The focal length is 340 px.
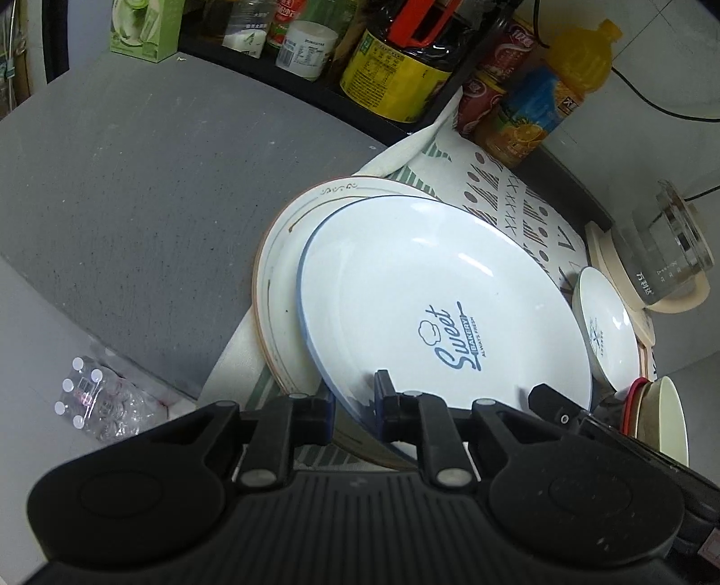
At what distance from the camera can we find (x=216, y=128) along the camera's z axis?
248 mm

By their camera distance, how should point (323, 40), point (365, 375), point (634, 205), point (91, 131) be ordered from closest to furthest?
point (365, 375) < point (91, 131) < point (323, 40) < point (634, 205)

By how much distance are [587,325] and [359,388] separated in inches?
13.48

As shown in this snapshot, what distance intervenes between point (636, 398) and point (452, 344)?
18.3cm

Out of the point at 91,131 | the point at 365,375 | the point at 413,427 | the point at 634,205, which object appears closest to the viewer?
the point at 413,427

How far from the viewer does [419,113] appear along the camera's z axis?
0.299 metres

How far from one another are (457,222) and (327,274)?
4.30 inches

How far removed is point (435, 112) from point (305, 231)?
19.4 centimetres

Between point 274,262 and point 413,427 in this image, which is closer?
point 413,427

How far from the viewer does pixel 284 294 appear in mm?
173

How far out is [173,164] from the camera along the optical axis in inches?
8.57

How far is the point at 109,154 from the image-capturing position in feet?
0.644

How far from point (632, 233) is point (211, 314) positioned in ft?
1.744

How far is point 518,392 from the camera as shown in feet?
0.654

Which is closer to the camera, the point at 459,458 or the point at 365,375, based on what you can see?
the point at 459,458

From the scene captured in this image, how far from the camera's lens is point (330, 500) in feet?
0.177

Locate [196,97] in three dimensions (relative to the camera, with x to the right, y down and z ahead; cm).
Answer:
(-15.6, -19.9, 25.5)

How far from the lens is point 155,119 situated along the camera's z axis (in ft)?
0.742

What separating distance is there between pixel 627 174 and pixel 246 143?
1.904ft

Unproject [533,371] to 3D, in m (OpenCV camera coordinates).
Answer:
(0.123, 0.048, 0.208)

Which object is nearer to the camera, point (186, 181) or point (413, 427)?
point (413, 427)

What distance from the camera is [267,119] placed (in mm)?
275

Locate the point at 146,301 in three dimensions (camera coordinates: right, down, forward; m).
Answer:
(-0.127, -0.001, 0.174)
